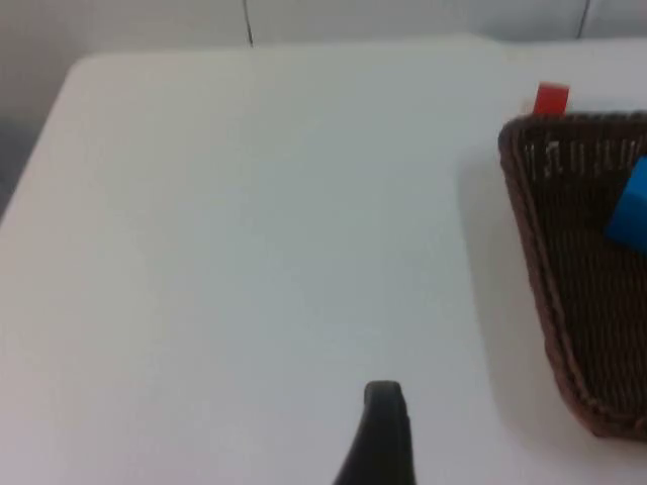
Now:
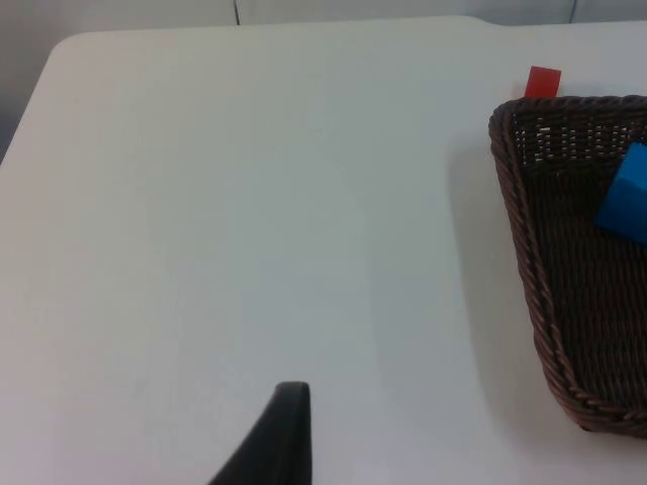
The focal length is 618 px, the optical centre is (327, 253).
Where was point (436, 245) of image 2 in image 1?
[448, 257]
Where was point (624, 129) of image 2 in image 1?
[632, 144]
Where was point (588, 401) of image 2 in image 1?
[599, 408]
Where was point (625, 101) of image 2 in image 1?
[632, 117]
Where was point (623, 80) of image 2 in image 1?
[630, 94]
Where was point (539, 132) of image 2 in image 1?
[548, 147]
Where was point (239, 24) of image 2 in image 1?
[251, 44]
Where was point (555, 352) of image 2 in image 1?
[567, 360]
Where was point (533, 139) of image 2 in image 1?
[542, 154]
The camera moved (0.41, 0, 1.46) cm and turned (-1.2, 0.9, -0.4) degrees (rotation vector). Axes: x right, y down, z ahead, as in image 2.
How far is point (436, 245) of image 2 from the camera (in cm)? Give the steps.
Same point in image 1: (448, 257)
Lens distortion: small
Corrected for the turn = (448, 257) rotated by (1.2, -0.9, 0.4) degrees = (438, 245)
Parallax in x = 438 - 436 = 2 px, too small to triangulate
Depth ~ 51.2 cm
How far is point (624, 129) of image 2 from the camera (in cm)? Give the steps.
Same point in image 1: (632, 144)
Lens distortion: small
Corrected for the turn = (632, 144) rotated by (1.2, -0.9, 0.4) degrees = (622, 134)
Parallax in y = 134 - 129 = 5 px, too small to triangulate
Depth ~ 52.5 cm
